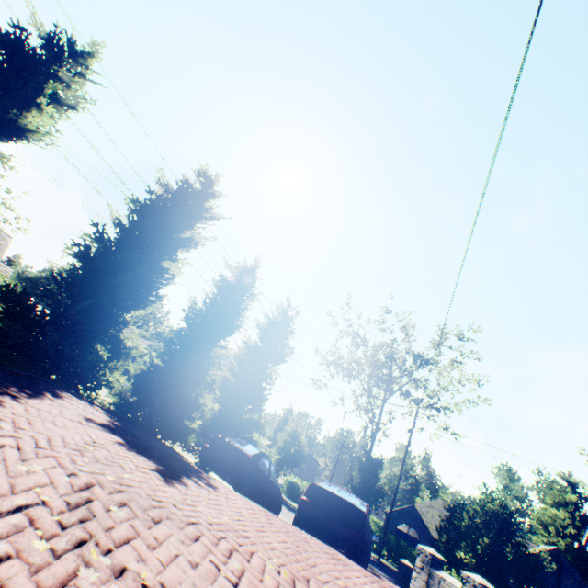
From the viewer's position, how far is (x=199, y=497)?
4629 mm

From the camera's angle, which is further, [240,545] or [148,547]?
[240,545]

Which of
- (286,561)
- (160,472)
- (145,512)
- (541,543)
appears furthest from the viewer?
(541,543)

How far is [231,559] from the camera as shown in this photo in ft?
9.97

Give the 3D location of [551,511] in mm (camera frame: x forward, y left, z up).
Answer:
(52750, -46239, -38986)

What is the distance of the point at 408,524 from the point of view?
32.3 meters

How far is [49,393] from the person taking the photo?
606cm

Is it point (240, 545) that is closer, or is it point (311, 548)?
point (240, 545)

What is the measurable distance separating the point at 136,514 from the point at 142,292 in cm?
995

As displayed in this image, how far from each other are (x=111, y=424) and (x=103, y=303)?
4.96 m

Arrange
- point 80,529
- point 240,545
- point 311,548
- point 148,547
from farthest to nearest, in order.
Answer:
1. point 311,548
2. point 240,545
3. point 148,547
4. point 80,529

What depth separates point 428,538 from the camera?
31047mm

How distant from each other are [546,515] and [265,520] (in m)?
76.8

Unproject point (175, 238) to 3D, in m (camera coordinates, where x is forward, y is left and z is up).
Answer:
(12.01, 4.82, 2.27)

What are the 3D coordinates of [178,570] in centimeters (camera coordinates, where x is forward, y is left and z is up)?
(239, 94, -224)

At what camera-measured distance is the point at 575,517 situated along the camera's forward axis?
5256 cm

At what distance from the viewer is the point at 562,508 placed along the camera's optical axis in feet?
163

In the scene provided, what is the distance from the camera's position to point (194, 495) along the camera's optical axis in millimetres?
4555

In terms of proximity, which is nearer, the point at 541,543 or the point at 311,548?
the point at 311,548

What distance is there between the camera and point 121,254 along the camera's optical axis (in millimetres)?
11188

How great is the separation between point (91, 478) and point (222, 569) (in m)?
1.61

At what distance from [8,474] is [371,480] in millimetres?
28637

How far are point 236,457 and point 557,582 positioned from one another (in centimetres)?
3833
